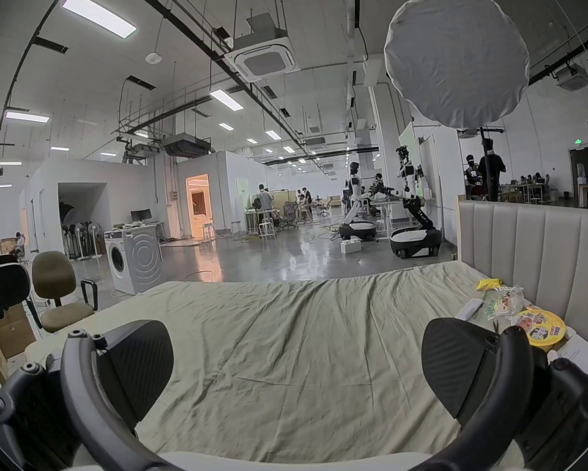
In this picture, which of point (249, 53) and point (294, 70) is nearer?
point (249, 53)

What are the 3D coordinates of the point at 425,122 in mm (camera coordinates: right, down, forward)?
(4141, -3441, 5540)

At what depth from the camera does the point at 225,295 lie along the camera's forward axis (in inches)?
44.96

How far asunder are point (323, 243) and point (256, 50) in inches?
150.49

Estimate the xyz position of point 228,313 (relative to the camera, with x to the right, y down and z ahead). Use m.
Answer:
(-0.288, 0.351, 0.932)

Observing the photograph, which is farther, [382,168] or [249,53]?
[382,168]

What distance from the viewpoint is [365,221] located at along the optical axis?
4.273 m

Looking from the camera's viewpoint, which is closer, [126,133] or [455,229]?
[455,229]

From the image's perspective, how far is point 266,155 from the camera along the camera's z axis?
8027 millimetres

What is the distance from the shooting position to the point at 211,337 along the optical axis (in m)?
0.735

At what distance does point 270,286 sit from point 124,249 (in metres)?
2.160

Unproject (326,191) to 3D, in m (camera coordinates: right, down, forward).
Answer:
(1.104, -1.496, 7.458)

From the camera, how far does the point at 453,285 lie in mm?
825

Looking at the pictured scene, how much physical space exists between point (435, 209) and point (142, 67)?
7883 mm

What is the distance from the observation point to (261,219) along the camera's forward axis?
6.957 m

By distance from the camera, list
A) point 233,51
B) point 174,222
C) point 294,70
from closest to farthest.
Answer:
point 233,51 → point 294,70 → point 174,222

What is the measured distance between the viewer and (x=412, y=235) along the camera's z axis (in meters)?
2.706

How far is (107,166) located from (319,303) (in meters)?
8.093

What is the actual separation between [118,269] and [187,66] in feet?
18.302

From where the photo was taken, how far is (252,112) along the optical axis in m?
7.170

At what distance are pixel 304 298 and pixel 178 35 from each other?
601.5cm

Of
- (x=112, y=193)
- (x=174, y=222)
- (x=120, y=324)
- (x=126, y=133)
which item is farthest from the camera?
(x=174, y=222)

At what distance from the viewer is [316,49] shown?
184.53 inches
